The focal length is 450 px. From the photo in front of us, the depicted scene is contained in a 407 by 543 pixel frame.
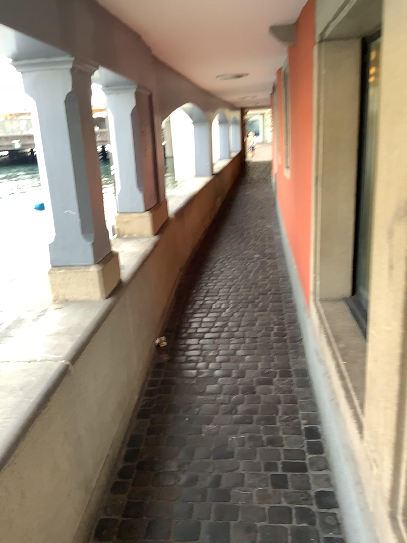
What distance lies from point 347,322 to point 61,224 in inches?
58.8

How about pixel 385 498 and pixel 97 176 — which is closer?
pixel 385 498

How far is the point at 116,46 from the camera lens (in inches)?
105

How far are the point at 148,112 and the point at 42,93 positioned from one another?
1.71 m

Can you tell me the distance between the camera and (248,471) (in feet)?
6.67

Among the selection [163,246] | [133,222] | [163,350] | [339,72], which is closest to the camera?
[339,72]

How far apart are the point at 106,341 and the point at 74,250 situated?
1.58 ft

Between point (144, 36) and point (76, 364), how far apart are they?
7.96 feet

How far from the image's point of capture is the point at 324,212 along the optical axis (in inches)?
97.2

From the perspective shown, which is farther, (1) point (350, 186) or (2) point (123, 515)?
(1) point (350, 186)

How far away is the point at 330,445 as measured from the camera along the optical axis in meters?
1.92

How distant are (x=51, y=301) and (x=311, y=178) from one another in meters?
1.57

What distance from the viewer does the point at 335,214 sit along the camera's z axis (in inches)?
96.7

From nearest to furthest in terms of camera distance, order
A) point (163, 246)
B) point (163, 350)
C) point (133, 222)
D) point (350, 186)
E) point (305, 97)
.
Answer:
point (350, 186), point (305, 97), point (163, 350), point (133, 222), point (163, 246)

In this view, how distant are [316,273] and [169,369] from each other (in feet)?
3.71

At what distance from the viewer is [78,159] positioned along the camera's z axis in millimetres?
2137

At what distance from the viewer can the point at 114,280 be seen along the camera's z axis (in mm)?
2480

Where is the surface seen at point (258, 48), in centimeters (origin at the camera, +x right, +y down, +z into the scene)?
(47, -181, 376)

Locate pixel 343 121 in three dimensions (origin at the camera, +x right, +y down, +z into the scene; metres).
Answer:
(0.72, -0.74, 2.31)

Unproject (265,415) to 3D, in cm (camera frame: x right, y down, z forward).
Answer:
(33, 80, 240)

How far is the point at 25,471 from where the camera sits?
4.27 feet

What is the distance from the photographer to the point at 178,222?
4461 mm

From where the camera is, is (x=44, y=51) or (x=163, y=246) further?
(x=163, y=246)
